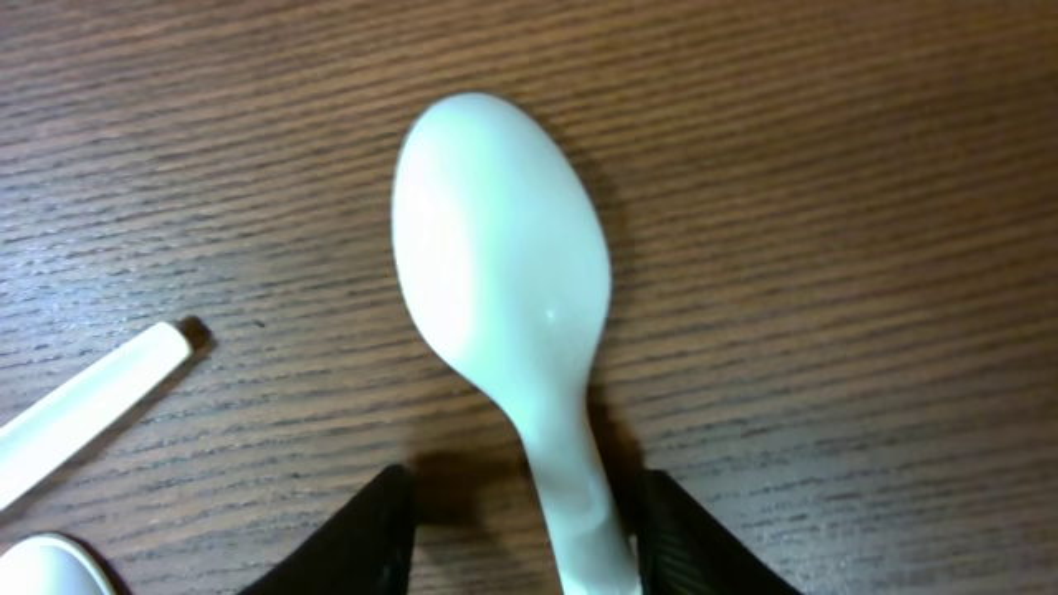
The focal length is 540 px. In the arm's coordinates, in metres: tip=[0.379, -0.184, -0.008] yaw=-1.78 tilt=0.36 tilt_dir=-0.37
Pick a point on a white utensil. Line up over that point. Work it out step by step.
White utensil: pixel (57, 427)
Spot straight below the gripper: (521, 480)
Gap right in the image ≈ -0.084 m
Gap up in the image ≈ 0.011 m
Image right, in the arm's axes = (cos(yaw), sin(yaw)) = (cos(-1.78), sin(-1.78)) = (-0.208, -0.978)
Image up, in the arm's axes = (-sin(yaw), cos(yaw)) = (0.978, -0.208)
Move = gap right · image right + gap up · image up = -0.084 · (-0.208, -0.978) + 0.011 · (0.978, -0.208) = (0.028, 0.080) m
New position = tip + move = (0.379, -0.184) + (0.028, 0.080) = (0.407, -0.104) m
Length of the move = √(0.028² + 0.080²) = 0.085 m
Already lined up (within 0.02 m)? 0.085 ≥ 0.02, so no
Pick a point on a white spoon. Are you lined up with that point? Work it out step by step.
White spoon: pixel (498, 232)
Spot straight below the gripper: (521, 480)
Gap right in the image ≈ -0.004 m
Gap up in the image ≈ 0.045 m
Image right, in the arm's axes = (cos(yaw), sin(yaw)) = (cos(-1.78), sin(-1.78)) = (-0.208, -0.978)
Image up, in the arm's axes = (-sin(yaw), cos(yaw)) = (0.978, -0.208)
Move = gap right · image right + gap up · image up = -0.004 · (-0.208, -0.978) + 0.045 · (0.978, -0.208) = (0.045, -0.005) m
New position = tip + move = (0.379, -0.184) + (0.045, -0.005) = (0.424, -0.189) m
Length of the move = √(0.045² + (-0.005)²) = 0.045 m
Lined up (within 0.02 m)? 0.045 ≥ 0.02, so no
